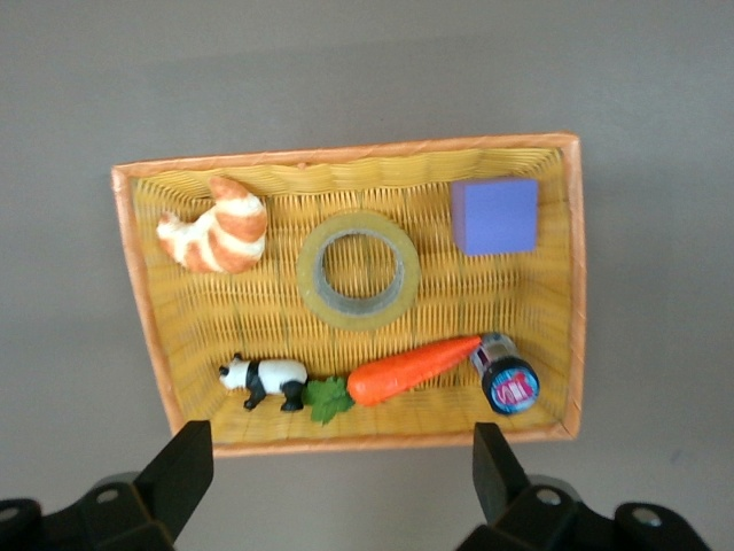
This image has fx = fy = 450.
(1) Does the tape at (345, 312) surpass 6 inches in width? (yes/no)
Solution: no
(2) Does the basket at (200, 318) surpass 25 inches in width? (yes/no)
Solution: no
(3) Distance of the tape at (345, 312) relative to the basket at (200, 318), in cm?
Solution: I get 15.9 centimetres.
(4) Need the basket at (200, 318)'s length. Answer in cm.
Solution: 40.0 centimetres.
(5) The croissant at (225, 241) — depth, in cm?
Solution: 39.6 centimetres, roughly.
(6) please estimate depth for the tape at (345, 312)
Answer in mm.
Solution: I'd estimate 417 millimetres.
